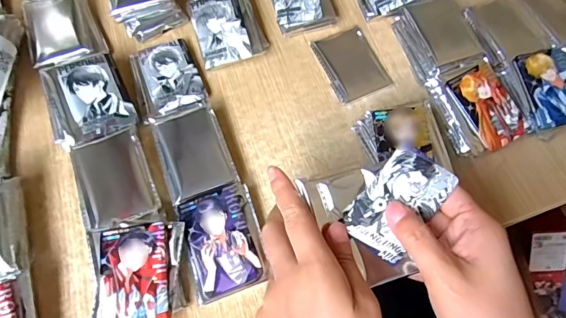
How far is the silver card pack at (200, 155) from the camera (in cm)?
39.3
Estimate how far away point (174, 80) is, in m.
0.426
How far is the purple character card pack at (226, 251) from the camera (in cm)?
35.7
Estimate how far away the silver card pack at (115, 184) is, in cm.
37.3
